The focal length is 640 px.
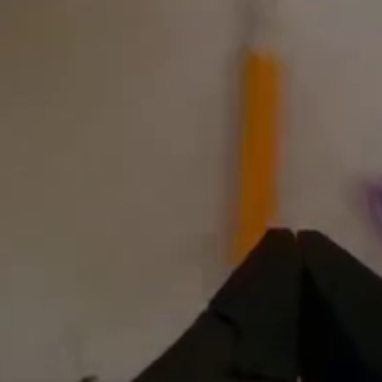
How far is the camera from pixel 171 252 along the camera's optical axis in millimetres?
123

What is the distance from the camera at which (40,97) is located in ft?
0.376

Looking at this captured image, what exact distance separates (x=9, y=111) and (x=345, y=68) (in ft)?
0.208

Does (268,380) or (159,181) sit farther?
(159,181)

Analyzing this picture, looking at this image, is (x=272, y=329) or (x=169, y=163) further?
(x=169, y=163)

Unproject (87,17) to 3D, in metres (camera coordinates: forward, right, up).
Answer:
(0.113, -0.018, 0.031)

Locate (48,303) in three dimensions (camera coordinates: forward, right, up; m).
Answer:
(0.118, -0.025, -0.020)

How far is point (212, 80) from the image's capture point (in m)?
0.119

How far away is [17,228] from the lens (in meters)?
0.116

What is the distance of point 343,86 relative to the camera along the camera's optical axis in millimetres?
124

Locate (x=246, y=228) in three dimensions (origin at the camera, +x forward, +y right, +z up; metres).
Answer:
(0.126, 0.011, -0.007)

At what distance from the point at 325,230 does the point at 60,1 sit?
6.7cm

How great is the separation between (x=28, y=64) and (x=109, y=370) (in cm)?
5.8

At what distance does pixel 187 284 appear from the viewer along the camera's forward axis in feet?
0.409

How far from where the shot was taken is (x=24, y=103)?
4.50 inches

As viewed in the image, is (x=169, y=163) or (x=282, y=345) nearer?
(x=282, y=345)

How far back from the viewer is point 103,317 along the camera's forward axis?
0.121 metres

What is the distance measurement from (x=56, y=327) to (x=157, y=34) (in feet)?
0.184

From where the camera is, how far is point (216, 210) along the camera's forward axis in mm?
124

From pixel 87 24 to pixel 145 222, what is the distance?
1.48 inches
